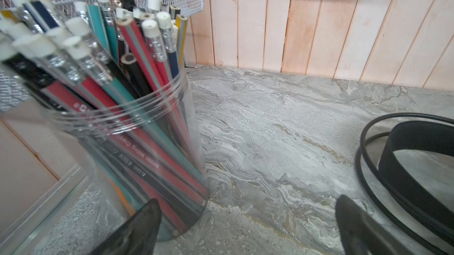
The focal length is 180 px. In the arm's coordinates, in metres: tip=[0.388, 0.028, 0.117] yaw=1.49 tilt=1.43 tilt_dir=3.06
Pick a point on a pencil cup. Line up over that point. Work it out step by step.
Pencil cup: pixel (134, 145)
Going straight down, the gripper lands: below the picture
Error right in the picture ≈ -0.069 m
Error up in the picture ≈ 0.032 m
Picture right, in the arm's axes = (cos(yaw), sin(yaw)) = (cos(1.49), sin(1.49)) = (0.081, 0.997)
Picture up, in the arm's axes = (-sin(yaw), cos(yaw)) = (-0.997, 0.081)
Move = error right × picture right + error up × picture up = -0.069 × (0.081, 0.997) + 0.032 × (-0.997, 0.081) = (-0.037, -0.066) m
Goal = tip + move = (0.388, 0.028) + (-0.037, -0.066) = (0.351, -0.038) m
Length of the move = √((-0.037)² + (-0.066)²) = 0.076 m
Lined up to begin with (within 0.02 m)? 0.076 ≥ 0.02, so no
